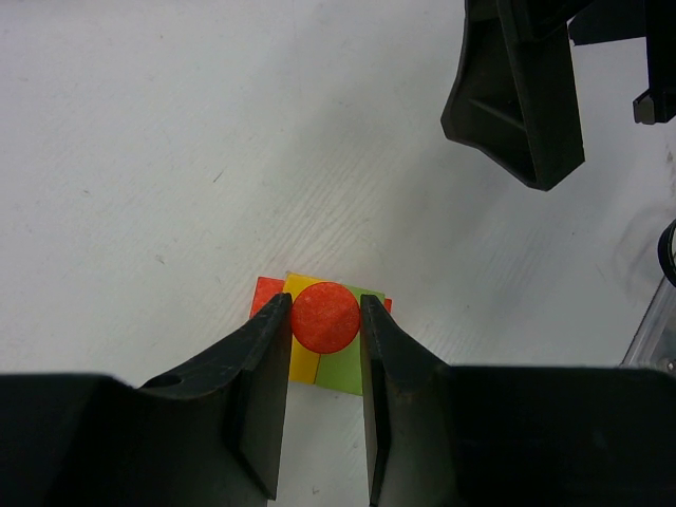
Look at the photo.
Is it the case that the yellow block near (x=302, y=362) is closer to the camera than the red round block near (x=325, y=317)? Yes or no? No.
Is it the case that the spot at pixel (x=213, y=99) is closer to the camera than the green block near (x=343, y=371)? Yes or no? No.
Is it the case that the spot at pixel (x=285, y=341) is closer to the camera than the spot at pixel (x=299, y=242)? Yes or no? Yes.
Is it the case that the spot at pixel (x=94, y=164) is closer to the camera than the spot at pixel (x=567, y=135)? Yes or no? No.
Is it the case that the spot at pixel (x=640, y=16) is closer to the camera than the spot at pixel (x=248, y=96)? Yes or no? Yes.
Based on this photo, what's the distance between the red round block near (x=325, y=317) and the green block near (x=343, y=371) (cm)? 6.9cm.
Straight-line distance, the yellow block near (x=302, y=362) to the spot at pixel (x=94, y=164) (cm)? 18.8cm.
